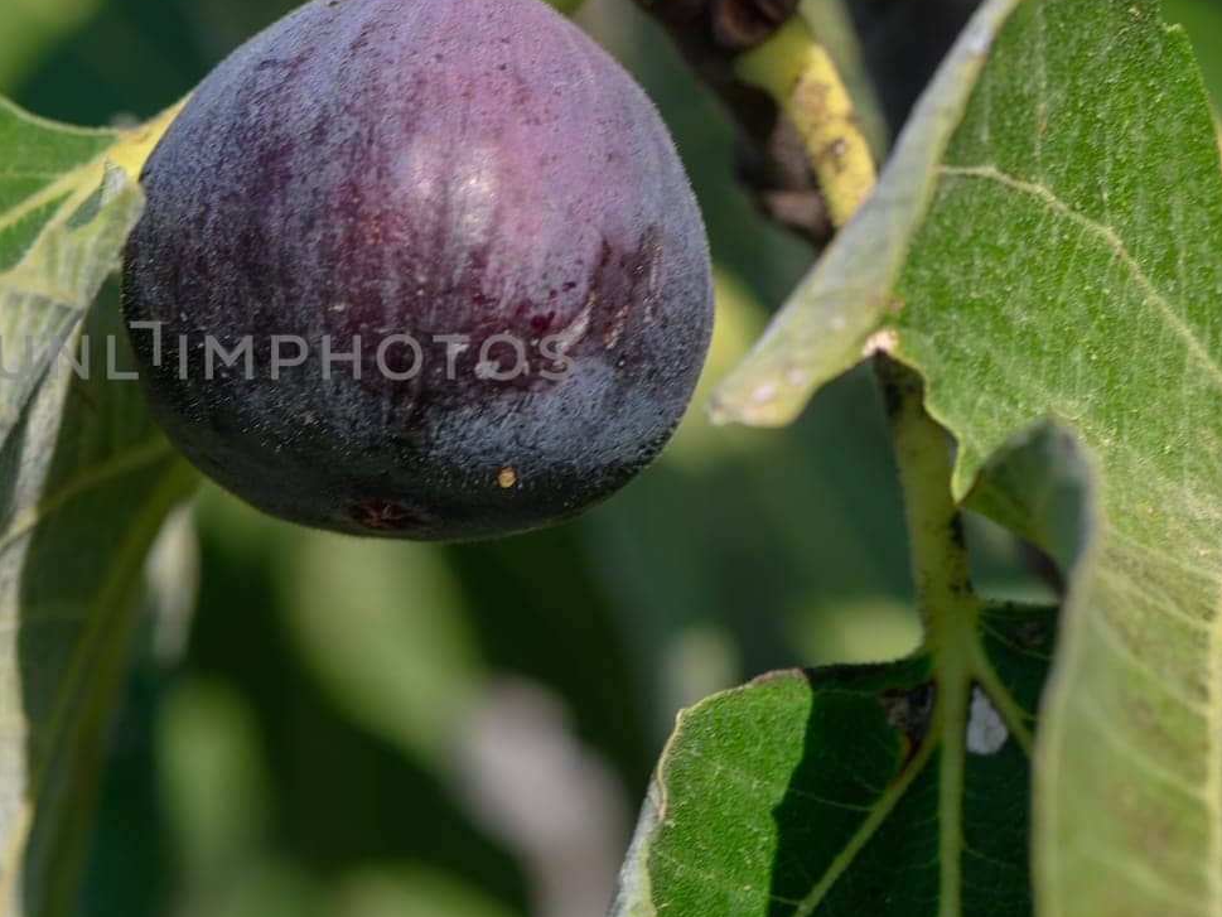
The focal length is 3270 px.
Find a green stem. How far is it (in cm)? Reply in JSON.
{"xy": [901, 386], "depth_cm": 28.4}
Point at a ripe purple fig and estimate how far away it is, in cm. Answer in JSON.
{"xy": [421, 261], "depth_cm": 25.1}
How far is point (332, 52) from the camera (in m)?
0.261
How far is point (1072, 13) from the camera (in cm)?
25.9
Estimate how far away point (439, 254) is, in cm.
25.1
